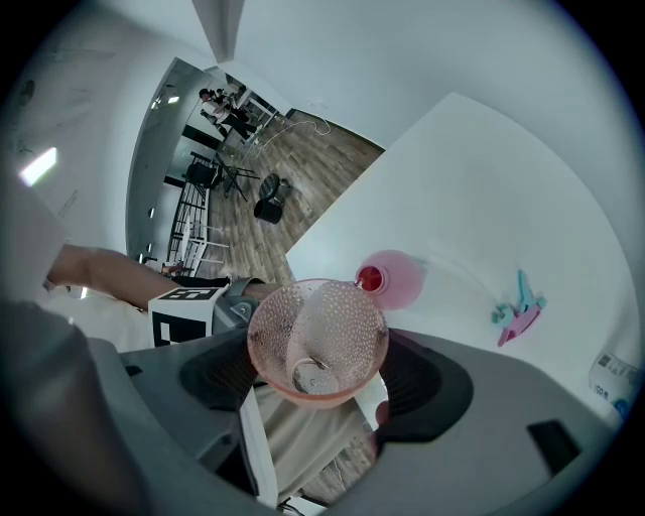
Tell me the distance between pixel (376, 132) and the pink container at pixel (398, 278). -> approx. 1.20 metres
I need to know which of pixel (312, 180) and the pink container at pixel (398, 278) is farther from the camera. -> pixel (312, 180)
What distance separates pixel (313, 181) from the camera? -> approx. 1.56 metres
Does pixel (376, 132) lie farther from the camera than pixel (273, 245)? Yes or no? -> no
